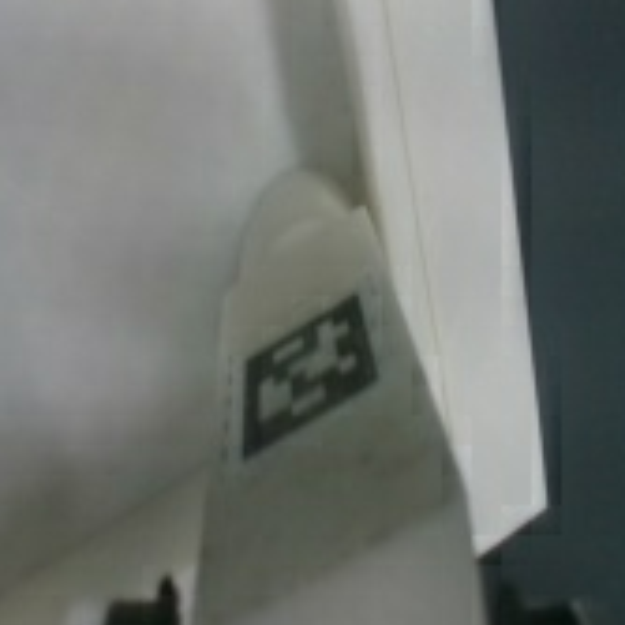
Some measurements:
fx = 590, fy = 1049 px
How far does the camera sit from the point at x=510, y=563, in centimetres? 18.1 cm
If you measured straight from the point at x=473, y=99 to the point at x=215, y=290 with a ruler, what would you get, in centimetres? 6.7 cm
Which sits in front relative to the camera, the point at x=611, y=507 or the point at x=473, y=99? the point at x=473, y=99
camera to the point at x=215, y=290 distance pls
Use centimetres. 15.0 cm
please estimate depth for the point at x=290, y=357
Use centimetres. 9.6 cm
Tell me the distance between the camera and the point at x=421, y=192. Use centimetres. 12.5 cm
